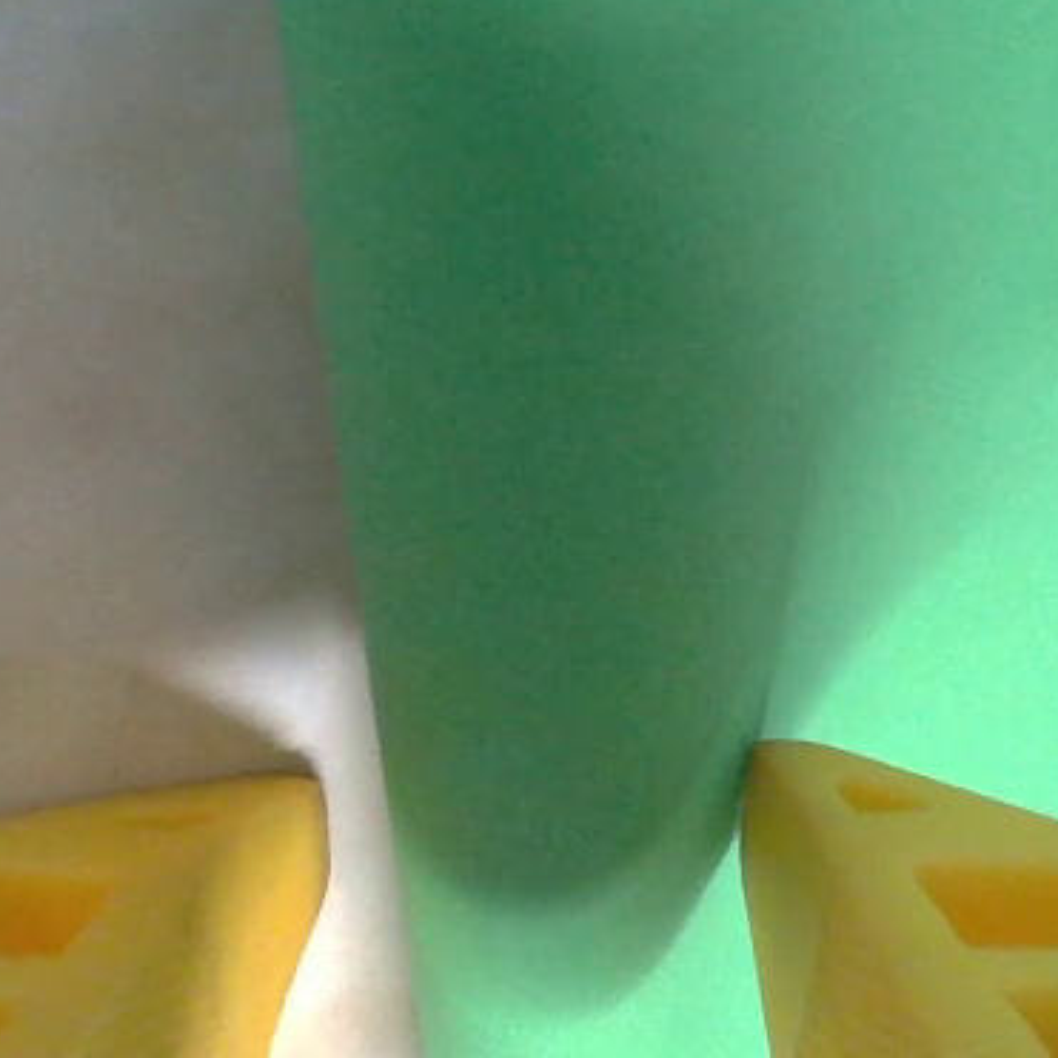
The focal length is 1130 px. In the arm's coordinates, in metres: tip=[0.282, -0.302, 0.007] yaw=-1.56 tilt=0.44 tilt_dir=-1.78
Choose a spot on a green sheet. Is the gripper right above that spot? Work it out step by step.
Green sheet: at (805, 75)
Where the gripper would land: (515, 792)
Gap right in the image ~ 0.020 m
Gap up in the image ~ 0.058 m
Image right, in the arm's axes = (cos(yaw), sin(yaw)) = (cos(-1.56), sin(-1.56)) = (0.011, -1.000)
Image up, in the arm's axes = (-sin(yaw), cos(yaw)) = (1.000, 0.011)
Move = gap right * image right + gap up * image up = 0.020 * (0.011, -1.000) + 0.058 * (1.000, 0.011) = (0.058, -0.019) m
Goal = tip + move = (0.282, -0.302) + (0.058, -0.019) = (0.340, -0.321) m
Length of the move = sqrt(0.058**2 + (-0.019)**2) = 0.061 m
Lined up (within 0.02 m)? 0.061 >= 0.02, so no
